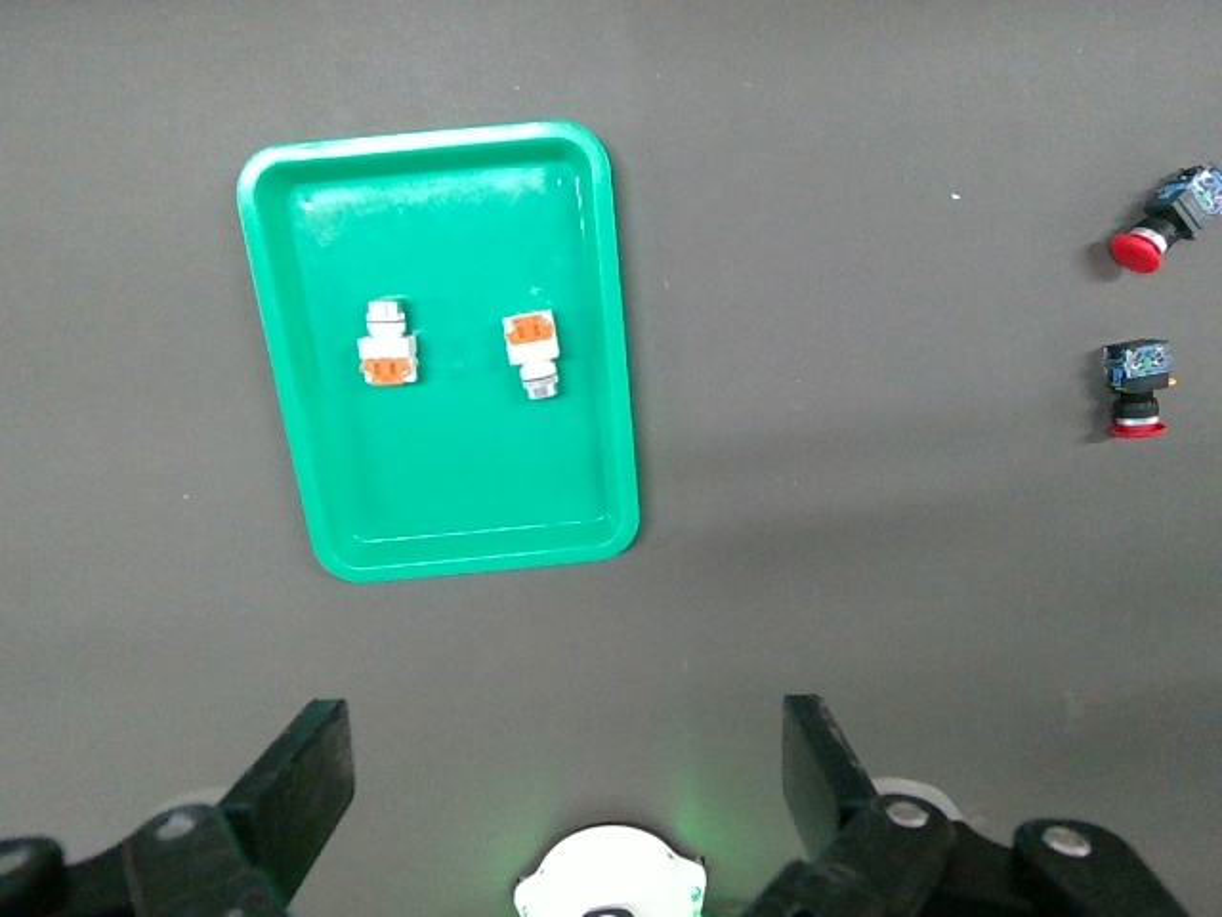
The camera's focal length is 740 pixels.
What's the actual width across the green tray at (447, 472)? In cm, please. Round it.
Probably around 26 cm.
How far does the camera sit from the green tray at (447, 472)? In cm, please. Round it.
I'd estimate 61 cm.
